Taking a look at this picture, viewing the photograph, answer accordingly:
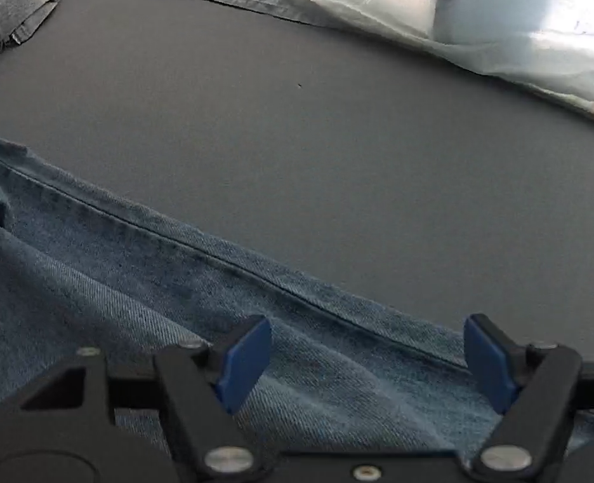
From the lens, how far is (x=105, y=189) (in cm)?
29.0

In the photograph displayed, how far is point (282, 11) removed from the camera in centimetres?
40.2

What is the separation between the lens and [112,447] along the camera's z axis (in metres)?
0.060

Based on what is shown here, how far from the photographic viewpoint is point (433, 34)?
33.9cm

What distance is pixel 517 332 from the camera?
0.700 ft

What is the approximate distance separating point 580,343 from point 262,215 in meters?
0.187

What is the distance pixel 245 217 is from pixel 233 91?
4.79 inches

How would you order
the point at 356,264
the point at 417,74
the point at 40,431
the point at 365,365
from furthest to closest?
1. the point at 417,74
2. the point at 356,264
3. the point at 365,365
4. the point at 40,431

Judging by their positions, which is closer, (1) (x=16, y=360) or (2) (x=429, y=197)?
(1) (x=16, y=360)

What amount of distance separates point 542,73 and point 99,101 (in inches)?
13.76

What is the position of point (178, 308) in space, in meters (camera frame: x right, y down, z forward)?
(-0.060, 0.034, 0.231)

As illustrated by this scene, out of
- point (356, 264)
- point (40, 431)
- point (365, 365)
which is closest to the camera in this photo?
point (40, 431)

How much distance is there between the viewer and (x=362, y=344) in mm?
209

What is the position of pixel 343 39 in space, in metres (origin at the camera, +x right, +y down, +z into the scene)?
(0.036, -0.170, 0.374)

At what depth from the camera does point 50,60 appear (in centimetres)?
40.6

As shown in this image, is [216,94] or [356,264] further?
[216,94]

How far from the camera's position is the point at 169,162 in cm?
30.2

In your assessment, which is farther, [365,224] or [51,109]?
[51,109]

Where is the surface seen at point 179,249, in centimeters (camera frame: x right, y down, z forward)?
(-6.3, 0.5, 24.6)

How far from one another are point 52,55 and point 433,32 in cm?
37.0

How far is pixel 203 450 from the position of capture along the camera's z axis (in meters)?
0.063

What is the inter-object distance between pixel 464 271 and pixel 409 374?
7.0 cm

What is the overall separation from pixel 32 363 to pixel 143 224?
0.101 metres
